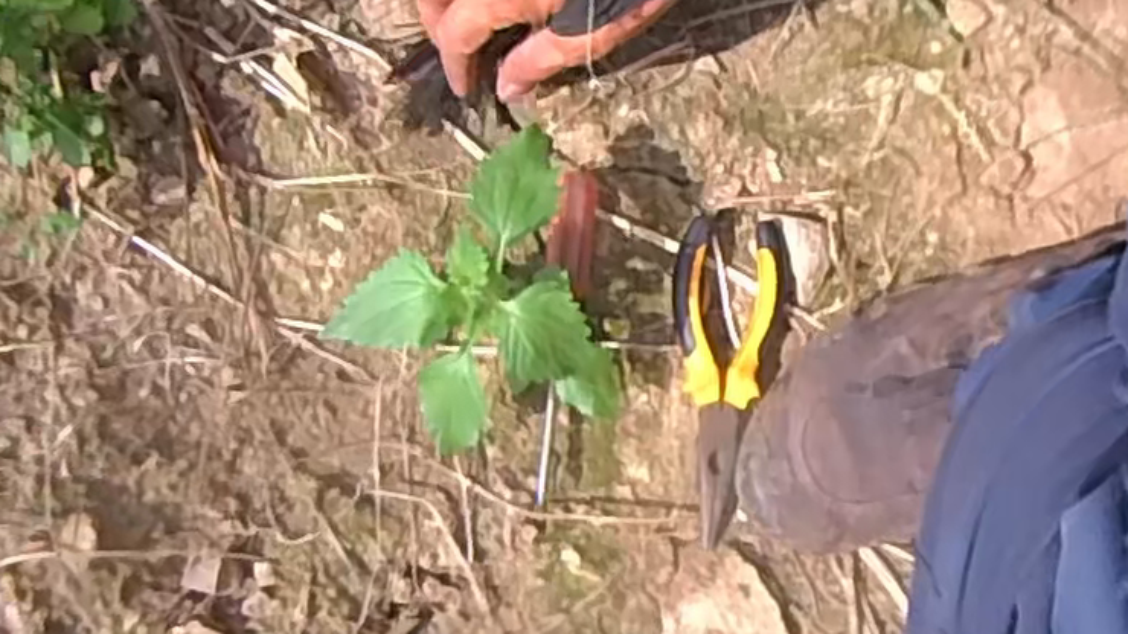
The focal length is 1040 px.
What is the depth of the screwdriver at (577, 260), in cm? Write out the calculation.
Edge pixels: (573, 169), (543, 503)
Real span across the line of sight ≈ 16.9 cm
Span in the image = √((573 − 543)² + (503 − 169)²) = 335 px
Depth = focal length × real span ÷ span in the image = 1040 × 16.9 ÷ 335 = 52.5 cm
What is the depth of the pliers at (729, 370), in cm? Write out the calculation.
Edge pixels: (714, 215), (714, 548)
Real span across the line of sight ≈ 16.4 cm
Span in the image = 548 − 215 = 333 px
Depth = focal length × real span ÷ span in the image = 1040 × 16.4 ÷ 333 = 51.2 cm
